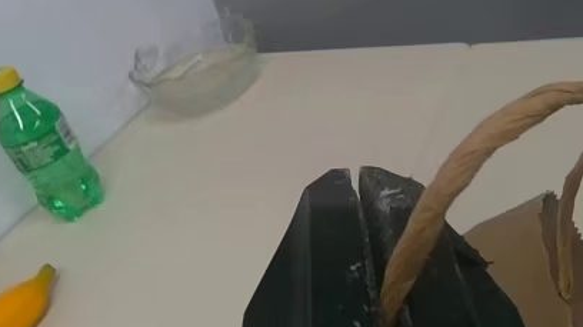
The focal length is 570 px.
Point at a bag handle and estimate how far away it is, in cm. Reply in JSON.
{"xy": [503, 126], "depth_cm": 6.8}
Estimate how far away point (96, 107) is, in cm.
69.7
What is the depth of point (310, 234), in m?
0.072
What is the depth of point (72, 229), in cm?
57.1
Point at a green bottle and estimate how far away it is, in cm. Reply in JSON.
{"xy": [36, 139], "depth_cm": 53.5}
